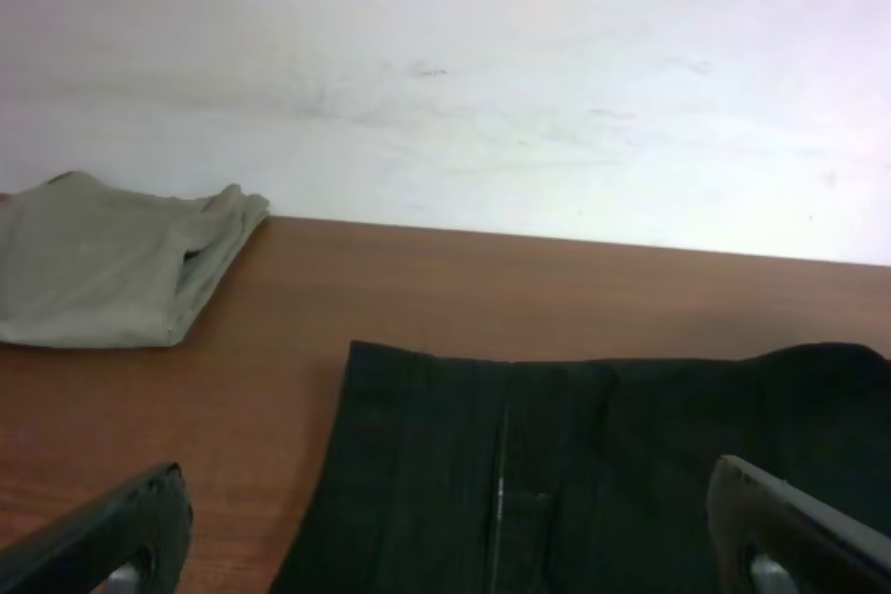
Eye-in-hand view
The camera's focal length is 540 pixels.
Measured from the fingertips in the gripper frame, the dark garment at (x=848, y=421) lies 10.8 inches to the right, 6.6 inches down and 8.8 inches forward.
